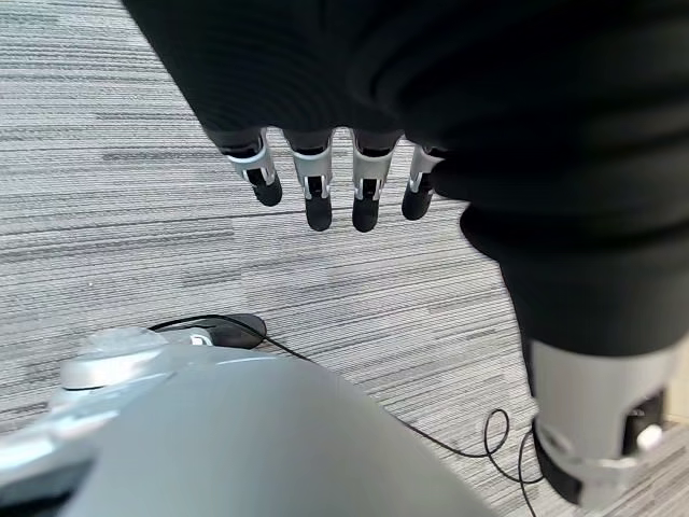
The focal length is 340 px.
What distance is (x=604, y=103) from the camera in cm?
4.1

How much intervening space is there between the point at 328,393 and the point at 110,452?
9.1 centimetres

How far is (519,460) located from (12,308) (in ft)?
3.083

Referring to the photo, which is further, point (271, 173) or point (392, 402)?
point (392, 402)

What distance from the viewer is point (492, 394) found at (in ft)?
2.349

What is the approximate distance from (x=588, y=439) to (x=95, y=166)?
621mm

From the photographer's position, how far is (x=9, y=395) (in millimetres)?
436

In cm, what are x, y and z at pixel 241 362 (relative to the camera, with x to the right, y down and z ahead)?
(-5.9, 4.5, 18.1)

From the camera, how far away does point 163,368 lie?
0.261m

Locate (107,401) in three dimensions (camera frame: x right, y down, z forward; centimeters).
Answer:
(-11.9, 6.0, 16.4)

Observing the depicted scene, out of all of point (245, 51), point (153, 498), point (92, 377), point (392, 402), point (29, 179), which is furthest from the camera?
point (392, 402)

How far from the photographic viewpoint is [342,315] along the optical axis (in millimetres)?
589

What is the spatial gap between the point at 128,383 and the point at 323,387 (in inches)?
4.36

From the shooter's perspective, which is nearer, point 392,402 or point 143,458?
point 143,458

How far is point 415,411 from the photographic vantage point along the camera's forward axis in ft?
2.079

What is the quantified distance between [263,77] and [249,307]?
0.497 m

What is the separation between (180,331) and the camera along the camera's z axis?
19.73 inches

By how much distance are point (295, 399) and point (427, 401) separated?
0.548 metres

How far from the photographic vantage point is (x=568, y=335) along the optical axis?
0.198ft

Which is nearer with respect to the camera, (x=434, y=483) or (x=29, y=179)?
(x=434, y=483)

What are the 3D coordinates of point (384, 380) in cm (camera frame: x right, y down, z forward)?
(6.0, 18.6, 61.3)

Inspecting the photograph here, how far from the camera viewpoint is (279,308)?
550 mm

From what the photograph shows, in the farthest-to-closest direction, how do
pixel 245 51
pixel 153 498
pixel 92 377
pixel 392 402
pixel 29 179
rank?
pixel 392 402 → pixel 29 179 → pixel 92 377 → pixel 153 498 → pixel 245 51
